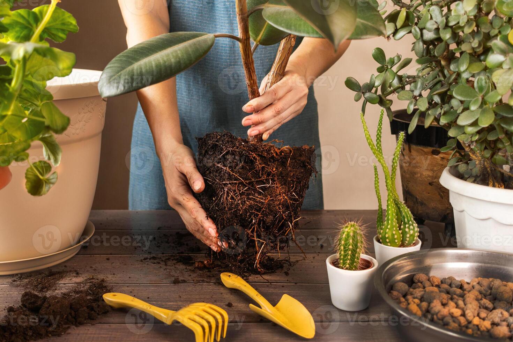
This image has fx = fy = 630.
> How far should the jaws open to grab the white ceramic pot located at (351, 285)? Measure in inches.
2.5 in
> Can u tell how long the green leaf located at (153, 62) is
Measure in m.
0.168 m
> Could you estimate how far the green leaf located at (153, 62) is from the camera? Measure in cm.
83.4 cm
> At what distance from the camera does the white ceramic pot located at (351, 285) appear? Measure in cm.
89.4 cm
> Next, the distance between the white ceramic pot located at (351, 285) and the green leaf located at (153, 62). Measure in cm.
41.5 cm
